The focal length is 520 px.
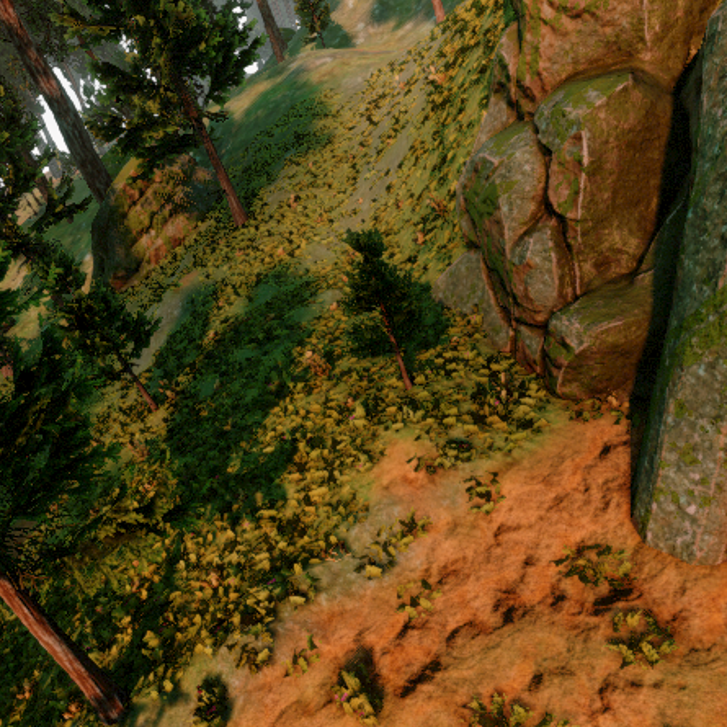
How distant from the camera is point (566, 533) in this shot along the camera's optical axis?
343 inches

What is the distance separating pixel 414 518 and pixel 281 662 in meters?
3.43

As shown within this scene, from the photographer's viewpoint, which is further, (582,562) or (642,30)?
(642,30)

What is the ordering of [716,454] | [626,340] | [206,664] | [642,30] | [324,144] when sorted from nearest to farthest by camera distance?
1. [716,454]
2. [206,664]
3. [626,340]
4. [642,30]
5. [324,144]

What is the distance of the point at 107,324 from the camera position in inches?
686

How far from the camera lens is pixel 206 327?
20940 millimetres

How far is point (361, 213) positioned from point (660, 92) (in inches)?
569

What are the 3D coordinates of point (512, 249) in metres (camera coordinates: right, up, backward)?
(3.04, 2.32, -11.50)

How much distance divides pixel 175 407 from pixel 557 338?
12.8 m

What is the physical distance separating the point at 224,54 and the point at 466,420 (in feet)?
76.9

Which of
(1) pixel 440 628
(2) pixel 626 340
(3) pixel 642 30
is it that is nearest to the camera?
(1) pixel 440 628

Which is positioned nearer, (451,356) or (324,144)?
(451,356)

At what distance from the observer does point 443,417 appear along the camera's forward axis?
36.0ft

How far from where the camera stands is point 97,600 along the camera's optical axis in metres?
11.7

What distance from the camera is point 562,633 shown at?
732 centimetres

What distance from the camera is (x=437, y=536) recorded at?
9461mm

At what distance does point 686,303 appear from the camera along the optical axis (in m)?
7.93

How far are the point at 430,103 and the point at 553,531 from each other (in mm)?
17775

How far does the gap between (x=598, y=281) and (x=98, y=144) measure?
275ft

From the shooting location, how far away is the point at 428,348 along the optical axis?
13.3 meters

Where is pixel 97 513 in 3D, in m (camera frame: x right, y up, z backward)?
(-8.59, -4.85, -15.75)

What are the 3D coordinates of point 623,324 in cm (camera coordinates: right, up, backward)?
(453, 63, -978)

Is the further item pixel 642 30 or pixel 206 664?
pixel 642 30
